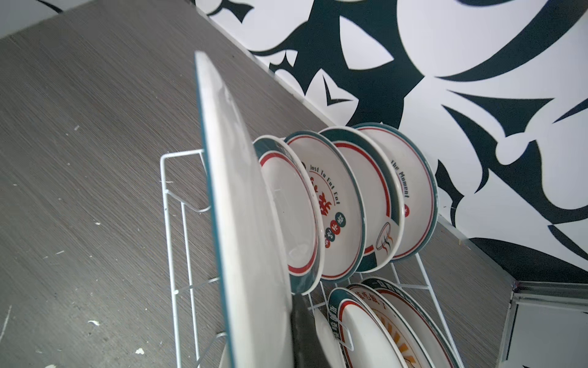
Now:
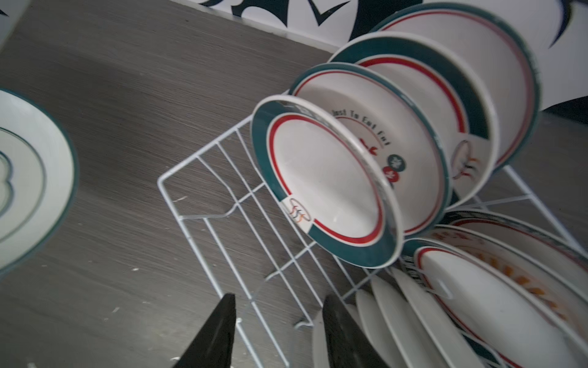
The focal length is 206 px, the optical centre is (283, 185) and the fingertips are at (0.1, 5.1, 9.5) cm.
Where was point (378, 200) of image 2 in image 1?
[317, 240]
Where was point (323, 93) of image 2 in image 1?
[306, 150]
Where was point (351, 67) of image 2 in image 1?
[328, 142]
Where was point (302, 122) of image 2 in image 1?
[284, 163]
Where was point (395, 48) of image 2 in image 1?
[360, 143]
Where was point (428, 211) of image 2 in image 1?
[349, 265]
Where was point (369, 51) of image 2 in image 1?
[345, 138]
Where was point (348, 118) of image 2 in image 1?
[318, 174]
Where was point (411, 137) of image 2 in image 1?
[351, 205]
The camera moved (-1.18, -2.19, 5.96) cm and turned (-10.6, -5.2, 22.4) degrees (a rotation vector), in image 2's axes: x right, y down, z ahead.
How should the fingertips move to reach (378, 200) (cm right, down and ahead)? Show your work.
In image 1: (317, 240)
Lens distortion: small, but non-square pixels can throw off triangulation
Estimated depth ≈ 18.6 cm
Right of the camera = (x − centre x) × depth ÷ focal length = (378 − 283) × 18.6 ÷ 206 = 8.6 cm
Down from the camera = (y − centre y) × depth ÷ focal length = (200 − 185) × 18.6 ÷ 206 = 1.4 cm
Offset = (right, down, depth) − fingertips = (8.6, 1.4, 18.6) − (0.1, 5.1, 9.5) = (8.5, -3.7, 9.1) cm
Would the fingertips close on that exact spot? no
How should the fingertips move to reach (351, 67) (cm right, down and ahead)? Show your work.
In image 1: (328, 142)
Lens distortion: small
Without the rotation = (328, 142) rotated by (10.6, 5.2, -22.4) degrees = (322, 80)
Shift in x = 322 − 351 = -29 px
Pixels from centre = 322 − 283 = 39 px
Depth = (focal length × move right − pixels from centre × move ahead) ÷ shift = (206 × (-1.18) − 39 × 5.96) ÷ (-29) = (-243.08 − 232.44) ÷ (-29) = -475.52 ÷ (-29) = 16.4 cm
Right of the camera ≈ 5.5 cm
Down from the camera ≈ -8.8 cm
Offset = (right, down, depth) − fingertips = (5.5, -8.8, 16.4) − (0.1, 5.1, 9.5) = (5.4, -13.9, 6.9) cm
Would the fingertips close on that exact spot? no
